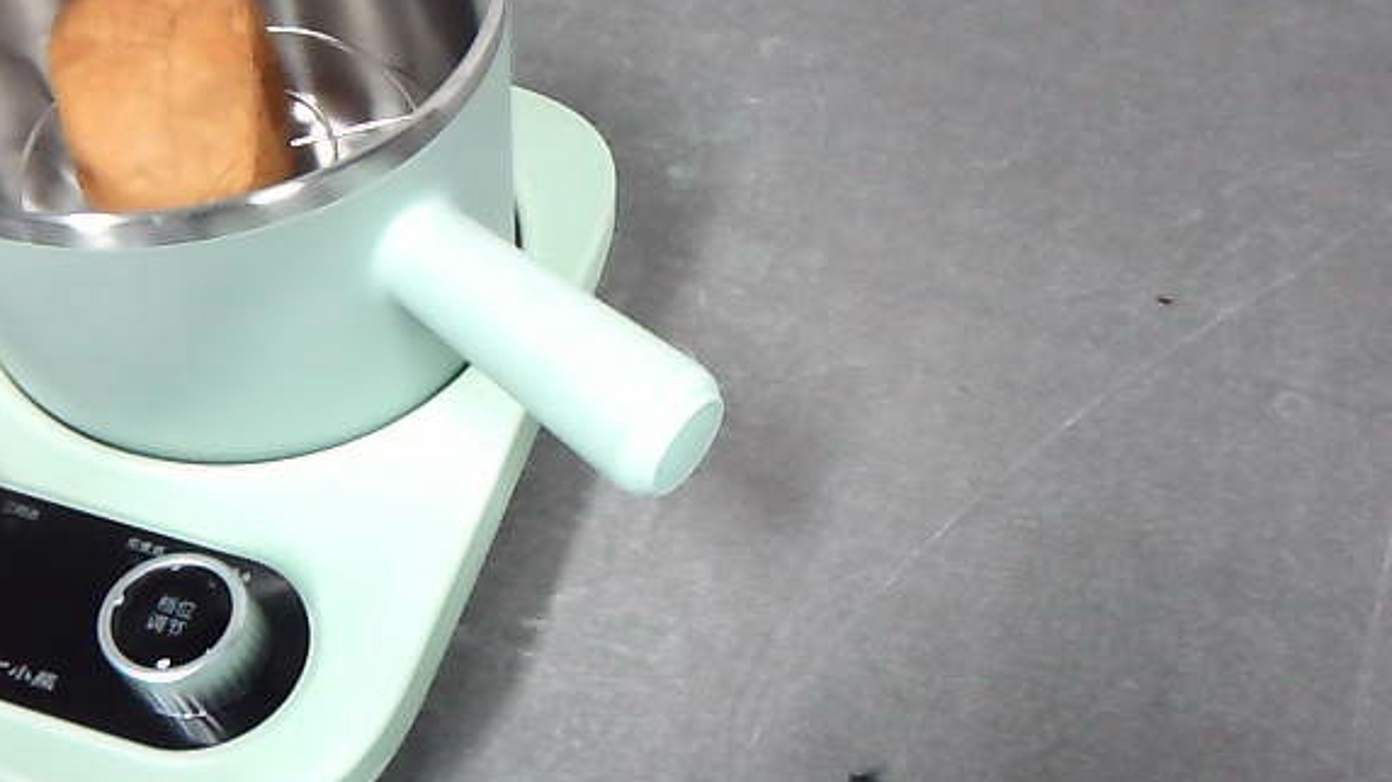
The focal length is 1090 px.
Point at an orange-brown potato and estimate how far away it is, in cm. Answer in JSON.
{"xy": [166, 83], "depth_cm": 24.5}
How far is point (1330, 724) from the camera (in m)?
0.332
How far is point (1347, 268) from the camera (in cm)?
42.7
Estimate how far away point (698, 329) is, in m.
0.399
